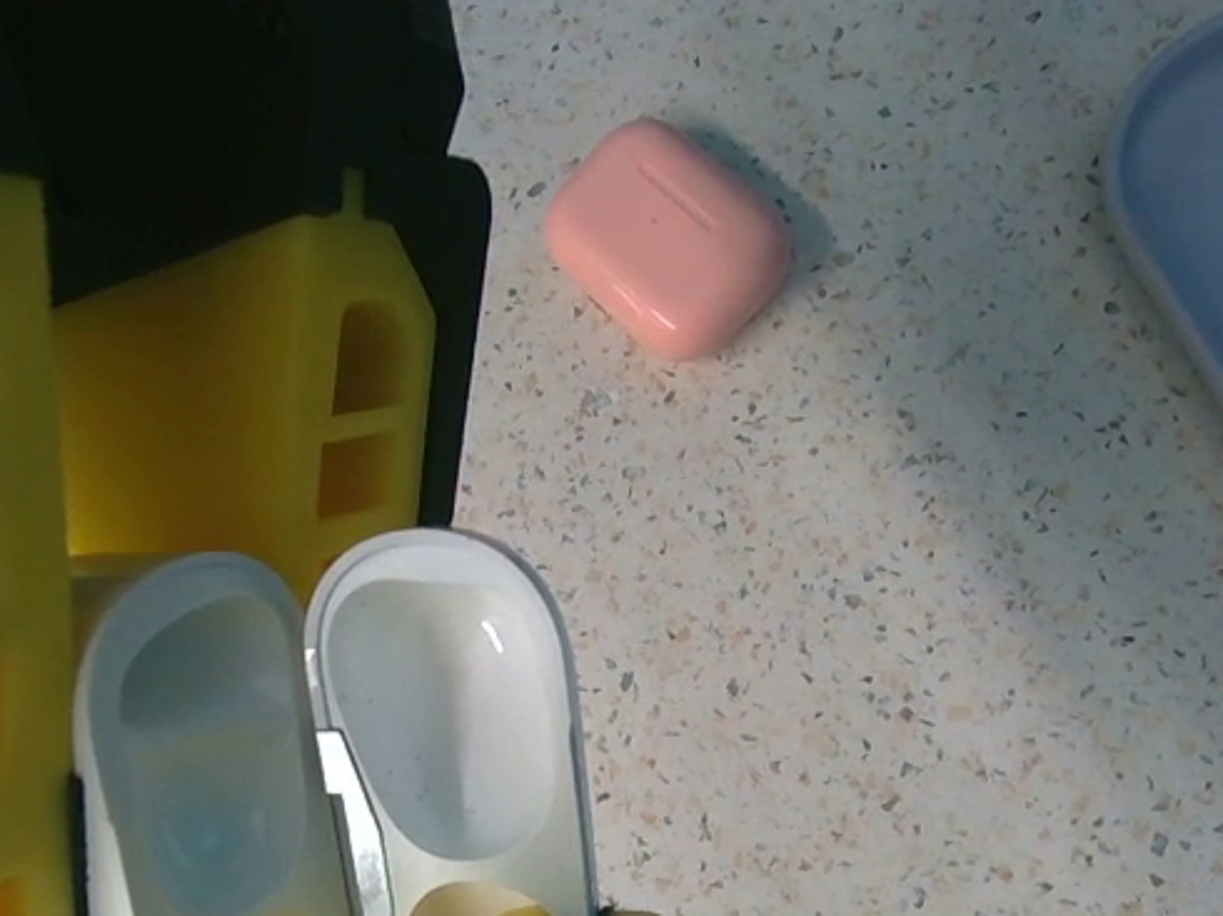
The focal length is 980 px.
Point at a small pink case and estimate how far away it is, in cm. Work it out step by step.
Location: (670, 243)
Edge pixels: (582, 163), (750, 315)
Size in the image = √((750 - 582)² + (315 - 163)²) = 227 px
Actual size ≈ 5.8 cm
Distance = focal length · actual size / size in the image = 980 · 5.8 / 227 = 25.0 cm
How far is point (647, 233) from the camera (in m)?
0.235
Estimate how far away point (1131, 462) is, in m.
0.220
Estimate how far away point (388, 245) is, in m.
0.084
